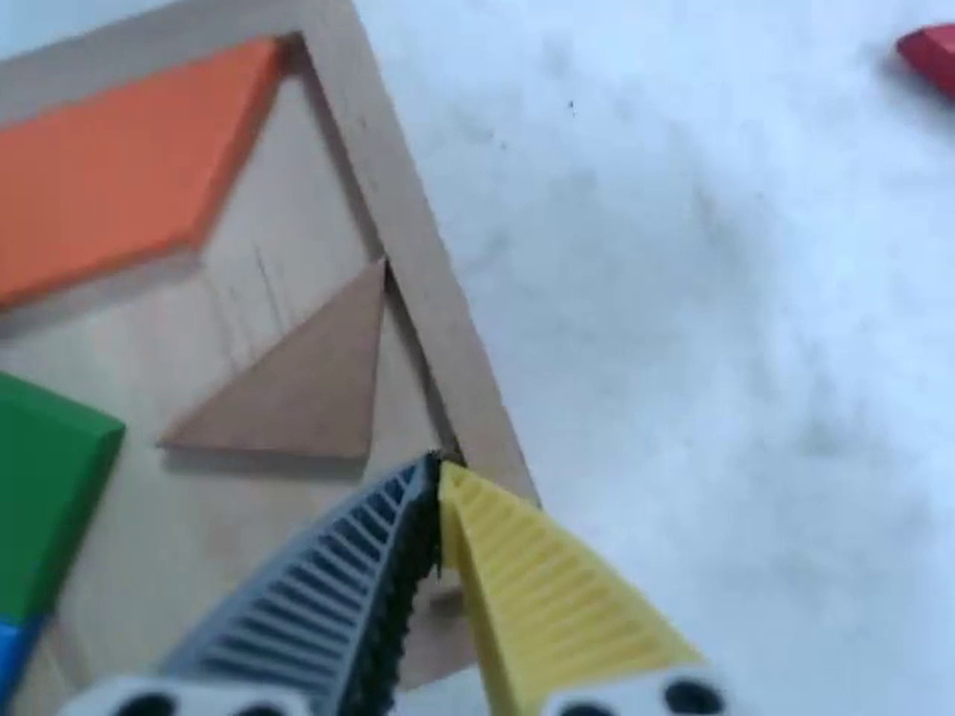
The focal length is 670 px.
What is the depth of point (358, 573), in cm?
9.4
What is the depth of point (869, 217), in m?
0.129
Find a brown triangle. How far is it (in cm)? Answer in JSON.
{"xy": [300, 388], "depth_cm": 12.1}
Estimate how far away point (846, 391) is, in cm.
13.0
